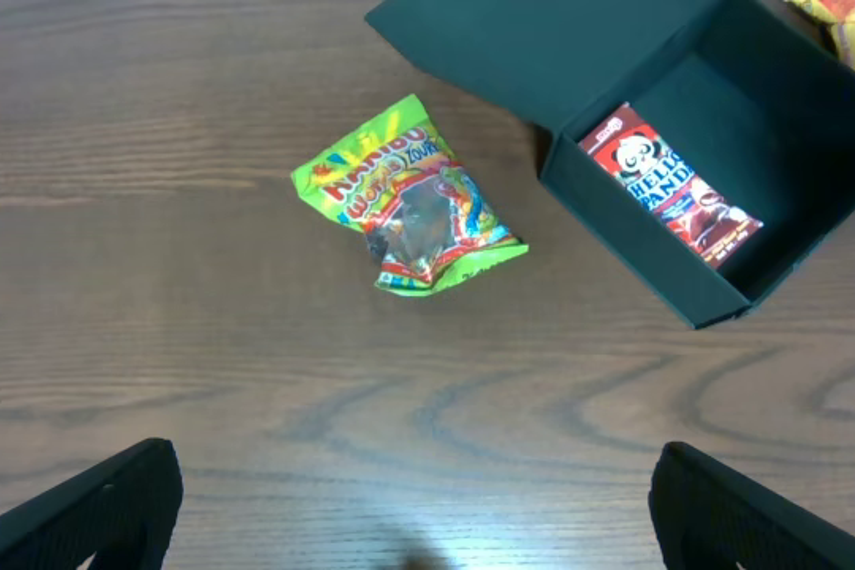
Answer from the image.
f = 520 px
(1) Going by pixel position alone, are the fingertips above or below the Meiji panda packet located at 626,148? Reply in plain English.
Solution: In the shot, the fingertips are below the Meiji panda packet located at 626,148.
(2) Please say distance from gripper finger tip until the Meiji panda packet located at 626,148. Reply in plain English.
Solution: The Euclidean distance from the gripper fingertips to the Meiji panda packet located at 626,148 is 14.7 in.
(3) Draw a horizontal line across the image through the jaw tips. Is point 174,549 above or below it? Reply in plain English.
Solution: Point 174,549 appears below the jaw tips in the image.
